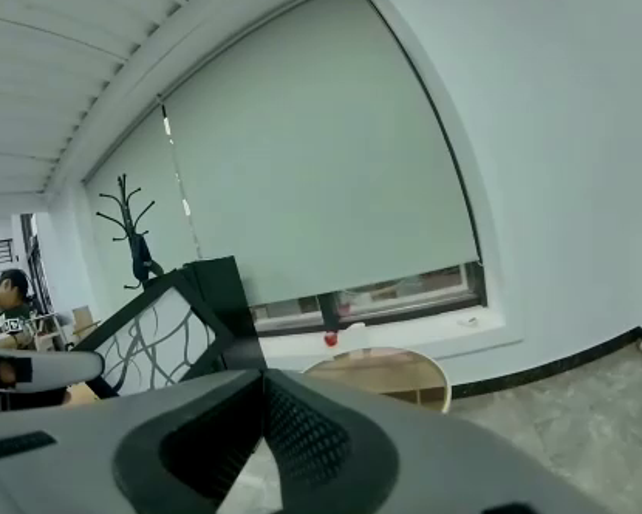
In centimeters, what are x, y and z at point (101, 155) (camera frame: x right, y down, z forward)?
(-237.6, -118.3, 177.4)

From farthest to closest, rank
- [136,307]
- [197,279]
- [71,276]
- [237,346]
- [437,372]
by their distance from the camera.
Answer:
[71,276] → [237,346] → [197,279] → [437,372] → [136,307]

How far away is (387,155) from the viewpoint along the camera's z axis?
47.25 inches

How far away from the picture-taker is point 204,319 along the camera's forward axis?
25.0 centimetres

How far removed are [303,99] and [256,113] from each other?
1.062 feet

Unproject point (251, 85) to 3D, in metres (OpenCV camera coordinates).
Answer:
(-0.405, -1.131, 1.295)

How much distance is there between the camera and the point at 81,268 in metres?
1.942

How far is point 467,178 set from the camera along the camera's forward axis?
3.531 feet

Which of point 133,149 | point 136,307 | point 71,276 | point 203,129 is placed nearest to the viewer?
point 136,307

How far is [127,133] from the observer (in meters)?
1.636

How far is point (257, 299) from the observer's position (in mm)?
1538

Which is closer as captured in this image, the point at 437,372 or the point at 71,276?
the point at 437,372

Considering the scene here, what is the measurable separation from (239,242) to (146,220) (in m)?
1.063

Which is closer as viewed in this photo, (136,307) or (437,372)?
(136,307)

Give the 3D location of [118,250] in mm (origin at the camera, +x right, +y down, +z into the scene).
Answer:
(-2153, -85, 1930)

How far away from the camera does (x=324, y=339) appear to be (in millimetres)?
1417

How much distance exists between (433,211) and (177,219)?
5.810 feet

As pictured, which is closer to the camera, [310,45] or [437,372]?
[437,372]

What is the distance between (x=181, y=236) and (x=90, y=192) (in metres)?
1.857

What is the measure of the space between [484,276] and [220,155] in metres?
1.761

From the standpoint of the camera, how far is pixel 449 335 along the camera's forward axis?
109.5 centimetres

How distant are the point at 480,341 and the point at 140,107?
296.1 cm

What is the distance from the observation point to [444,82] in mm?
894
